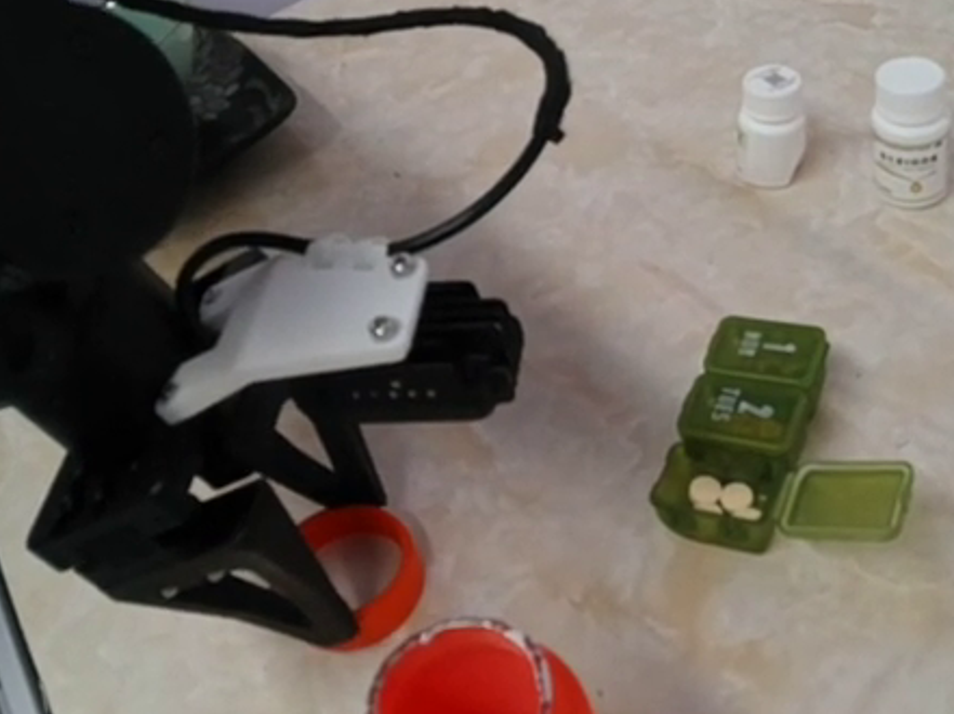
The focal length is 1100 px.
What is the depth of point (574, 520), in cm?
38.6
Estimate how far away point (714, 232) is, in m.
0.48
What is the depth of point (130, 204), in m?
0.22
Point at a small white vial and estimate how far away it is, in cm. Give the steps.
Position in the image: (909, 115)
Endpoints: (875, 134), (948, 134)
Apparent span = 948 - 875 = 73 px
True span ~ 3.1 cm
Depth = focal length * true span / apparent span = 1100 * 3.1 / 73 = 46.7 cm
